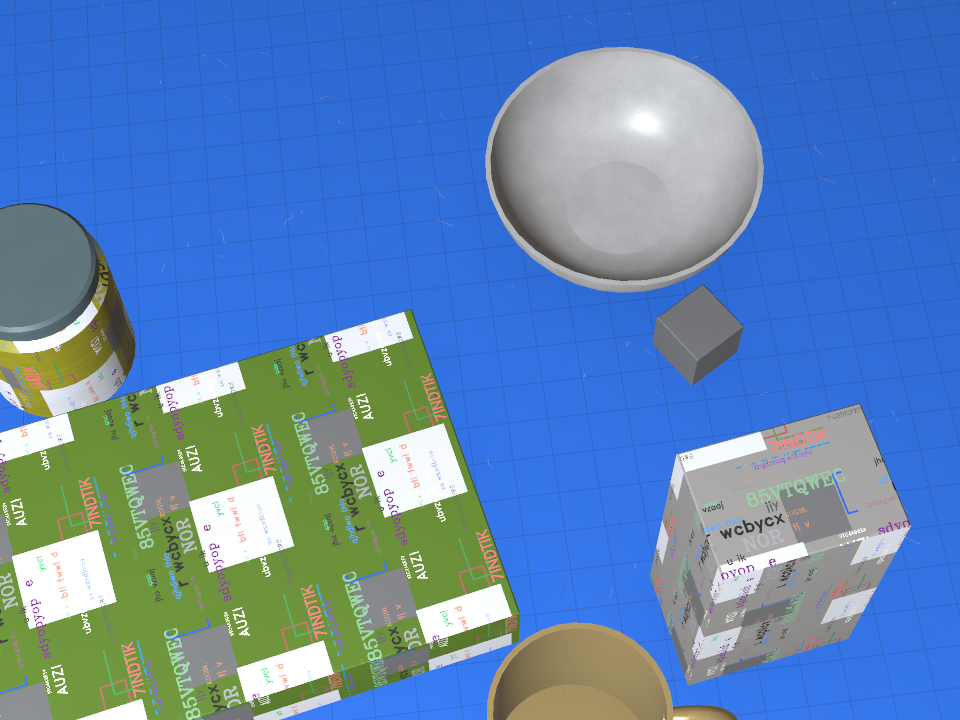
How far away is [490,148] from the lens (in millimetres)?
1093

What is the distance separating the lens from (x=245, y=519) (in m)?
1.001

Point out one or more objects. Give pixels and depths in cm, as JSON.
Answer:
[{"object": "bowl", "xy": [624, 168], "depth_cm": 114.6}]

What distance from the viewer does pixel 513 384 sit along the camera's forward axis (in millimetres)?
1089

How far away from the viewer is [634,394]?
1.086 meters

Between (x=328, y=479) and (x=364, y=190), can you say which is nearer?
(x=328, y=479)

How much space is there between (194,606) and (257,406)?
11.6 centimetres

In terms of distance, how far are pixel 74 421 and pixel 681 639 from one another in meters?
0.346

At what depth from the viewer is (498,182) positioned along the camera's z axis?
1.102 m

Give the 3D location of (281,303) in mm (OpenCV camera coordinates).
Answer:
(-116, -33, 1113)

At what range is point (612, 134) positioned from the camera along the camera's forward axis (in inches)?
45.29

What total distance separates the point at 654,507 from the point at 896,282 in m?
0.204

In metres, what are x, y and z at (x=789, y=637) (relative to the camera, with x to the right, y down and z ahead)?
(0.160, 0.144, 0.983)

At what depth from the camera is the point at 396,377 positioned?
1036 mm

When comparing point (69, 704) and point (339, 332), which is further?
point (339, 332)

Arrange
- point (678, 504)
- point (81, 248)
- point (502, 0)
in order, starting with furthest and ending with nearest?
point (502, 0) → point (81, 248) → point (678, 504)

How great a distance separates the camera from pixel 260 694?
3.150 feet

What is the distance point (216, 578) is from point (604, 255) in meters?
0.305
